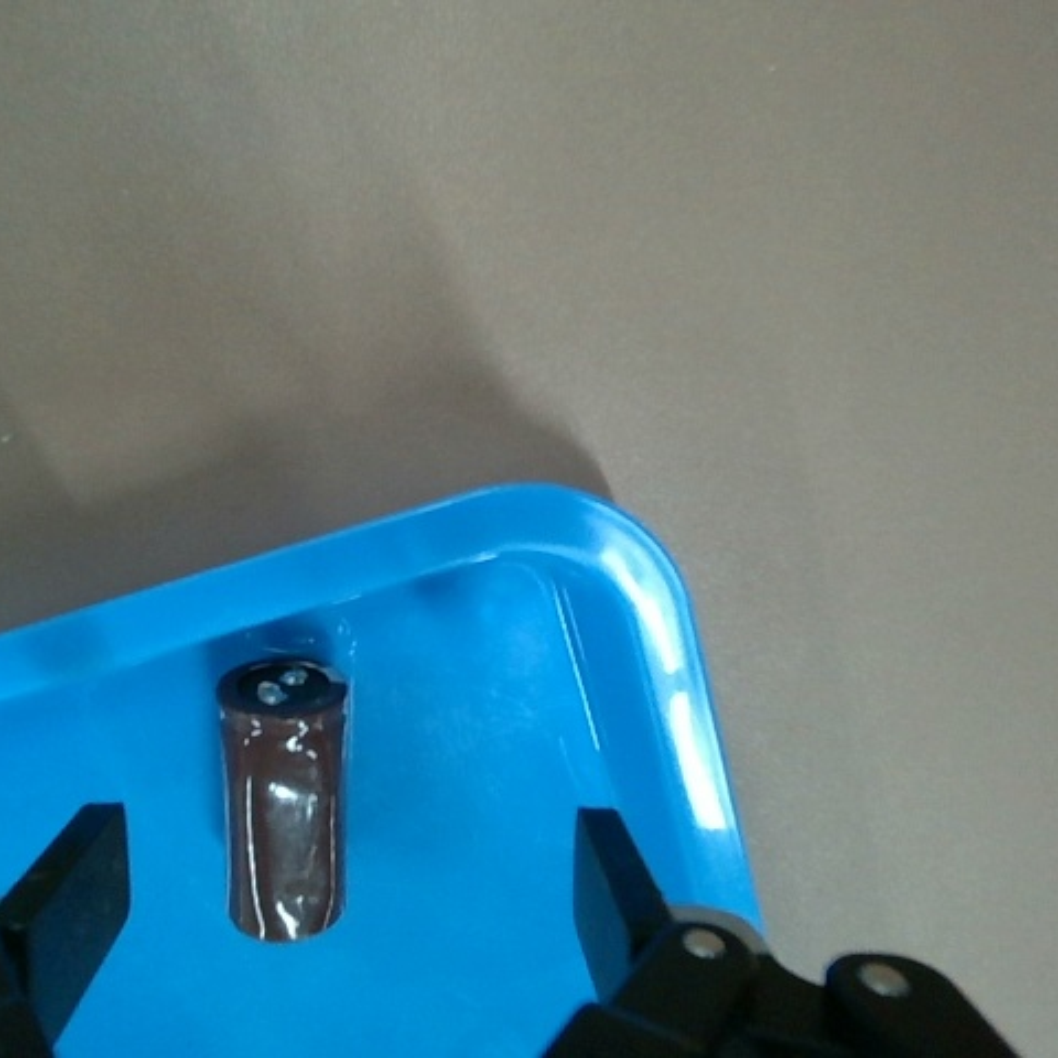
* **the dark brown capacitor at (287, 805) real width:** 2.6 centimetres
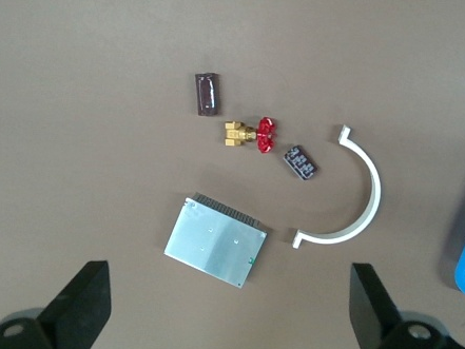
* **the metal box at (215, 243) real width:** 13.1 centimetres
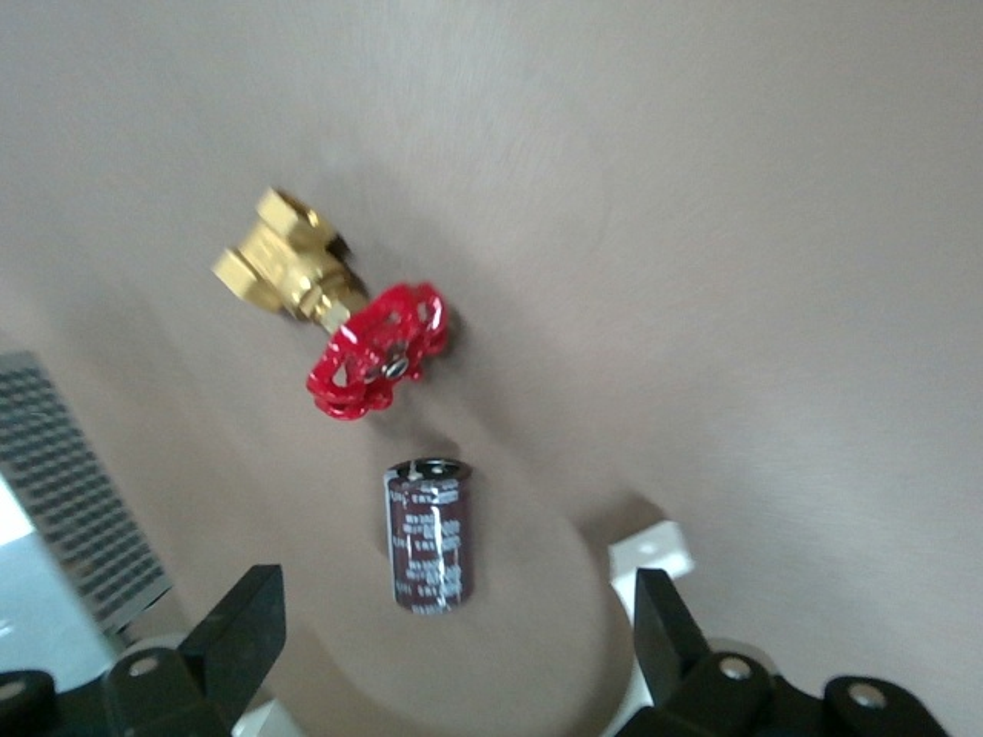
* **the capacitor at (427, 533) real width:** 2.8 centimetres
